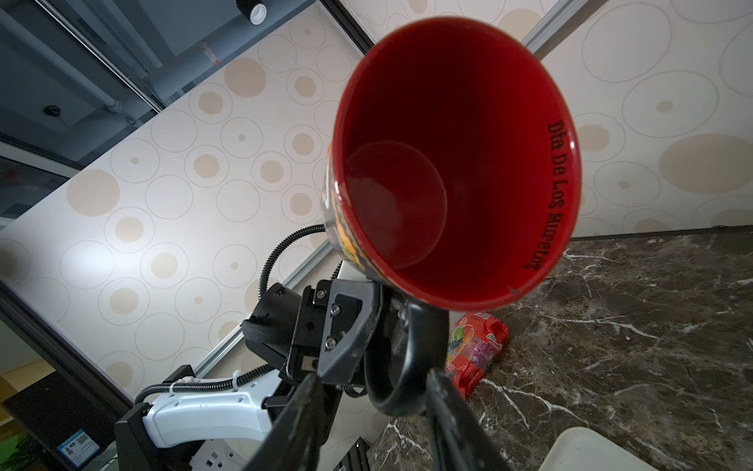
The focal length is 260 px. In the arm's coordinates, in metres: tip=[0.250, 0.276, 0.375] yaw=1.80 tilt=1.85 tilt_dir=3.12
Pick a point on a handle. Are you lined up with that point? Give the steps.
Handle: pixel (408, 367)
Where the gripper would land if it went straight down: below the image
Gap right in the image: about 0.011 m
Gap up in the image: about 0.008 m
Image right, in the arm's axes = (cos(yaw), sin(yaw)) = (cos(1.80), sin(1.80)) = (-0.227, 0.974)
Image up, in the arm's axes = (-sin(yaw), cos(yaw)) = (-0.974, -0.227)
Move = gap right * image right + gap up * image up = 0.011 * (-0.227, 0.974) + 0.008 * (-0.974, -0.227) = (-0.010, 0.009) m
Target = tip + move = (0.250, 0.276) + (-0.010, 0.009) = (0.240, 0.285) m
Length of the move = sqrt((-0.010)^2 + 0.009^2) = 0.013 m
Lined up (within 0.02 m)? 0.013 < 0.02, so yes
